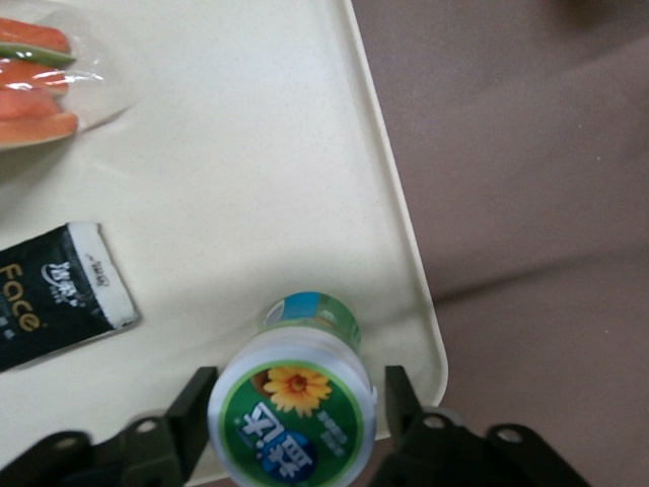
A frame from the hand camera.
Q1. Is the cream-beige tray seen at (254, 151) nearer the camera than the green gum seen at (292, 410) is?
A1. No

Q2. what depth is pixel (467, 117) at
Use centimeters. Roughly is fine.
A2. 19 cm

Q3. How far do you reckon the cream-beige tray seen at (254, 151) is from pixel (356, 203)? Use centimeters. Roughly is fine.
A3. 6 cm

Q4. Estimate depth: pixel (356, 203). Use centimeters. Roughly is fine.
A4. 20 cm

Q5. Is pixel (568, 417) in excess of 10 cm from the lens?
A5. Yes

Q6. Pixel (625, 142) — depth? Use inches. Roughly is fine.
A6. 8 in

